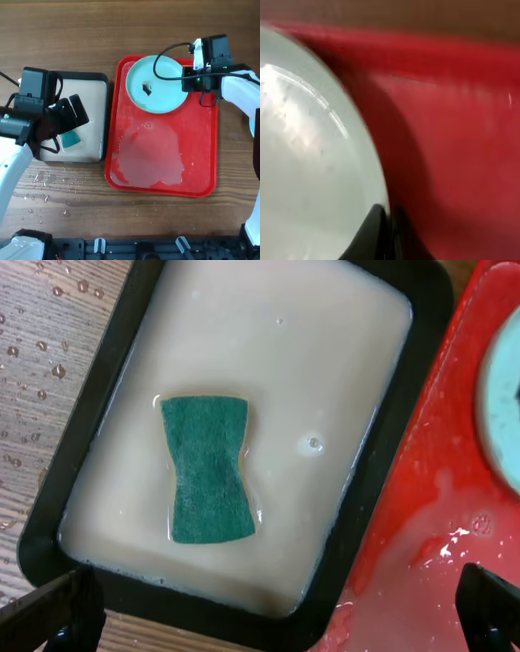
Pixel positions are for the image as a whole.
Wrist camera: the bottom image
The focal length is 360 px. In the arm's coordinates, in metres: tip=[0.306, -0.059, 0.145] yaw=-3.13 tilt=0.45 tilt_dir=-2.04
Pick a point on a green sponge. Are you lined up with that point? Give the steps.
Green sponge: at (209, 468)
Going straight down, the gripper lands at: (230, 497)
Gap right in the image ≈ -0.014 m
Gap up in the image ≈ 0.019 m
Image right, in the arm's axes = (cos(yaw), sin(yaw)) = (cos(-3.13), sin(-3.13)) = (-1.000, -0.012)
Image up, in the arm's axes = (-sin(yaw), cos(yaw)) = (0.012, -1.000)
Move = gap right × image right + gap up × image up = -0.014 × (-1.000, -0.012) + 0.019 × (0.012, -1.000) = (0.014, -0.019) m
Goal = tip + move = (0.306, -0.059) + (0.014, -0.019) = (0.320, -0.078) m
Length of the move = √(0.014² + (-0.019)²) = 0.024 m
Lined up (within 0.02 m)? 0.024 ≥ 0.02, so no
